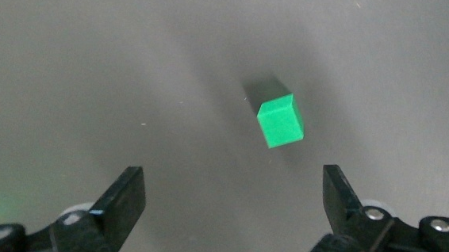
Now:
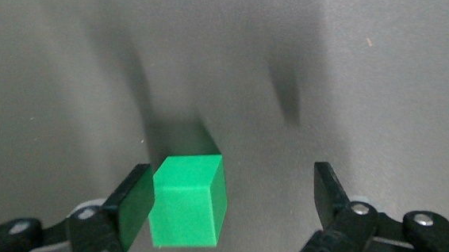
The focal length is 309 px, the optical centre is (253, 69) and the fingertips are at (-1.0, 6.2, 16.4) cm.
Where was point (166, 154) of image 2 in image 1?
[260, 101]
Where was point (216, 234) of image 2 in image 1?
[301, 131]
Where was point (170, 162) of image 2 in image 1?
[264, 104]
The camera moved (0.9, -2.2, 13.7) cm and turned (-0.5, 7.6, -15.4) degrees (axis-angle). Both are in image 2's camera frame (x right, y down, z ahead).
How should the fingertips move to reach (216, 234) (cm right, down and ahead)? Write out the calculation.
Match in image 1: (301, 131)
Lens distortion: small
With the camera's turn undone = (301, 131) rotated by (0.5, -7.6, 15.4) degrees = (242, 133)
Shift in y = 133 - 234 = -101 px
Pixels from centre = 133 - 69 = 64 px
Depth = (focal length * move down - pixels from centre * move ahead) / shift = (309 * (-2.2) - 64 * 13.7) / (-101) = (-679.8 - 876.8) / (-101) = -1556.6 / (-101) = 15.4 cm
Right of the camera = (x - centre x) * depth / focal length = (216 - 253) * 15.4 / 309 = -1.8 cm
Down from the camera = (y - centre y) * depth / focal length = (234 - 69) * 15.4 / 309 = 8.2 cm
Offset = (right, down, depth) - fingertips = (-1.8, 8.2, 15.4) - (-1.0, 6.2, 16.4) = (-0.8, 2.0, -1.0) cm
Between the fingers? no
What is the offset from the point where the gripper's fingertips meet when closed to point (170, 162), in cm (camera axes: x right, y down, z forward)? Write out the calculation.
Match in image 1: (264, 104)
Lens distortion: small
With the camera's turn undone = (264, 104) rotated by (0.5, -7.6, 15.4) degrees = (214, 98)
Shift in y = 98 - 162 = -64 px
Pixels from centre = 98 - 69 = 29 px
Depth = (focal length * move down - pixels from centre * move ahead) / shift = (309 * (-2.2) - 29 * 13.7) / (-64) = (-679.8 - 397.3) / (-64) = -1077.1 / (-64) = 16.8 cm
Right of the camera = (x - centre x) * depth / focal length = (170 - 253) * 16.8 / 309 = -4.5 cm
Down from the camera = (y - centre y) * depth / focal length = (162 - 69) * 16.8 / 309 = 5.1 cm
Offset = (right, down, depth) - fingertips = (-4.5, 5.1, 16.8) - (-1.0, 6.2, 16.4) = (-3.5, -1.1, 0.4) cm
Between the fingers? maybe
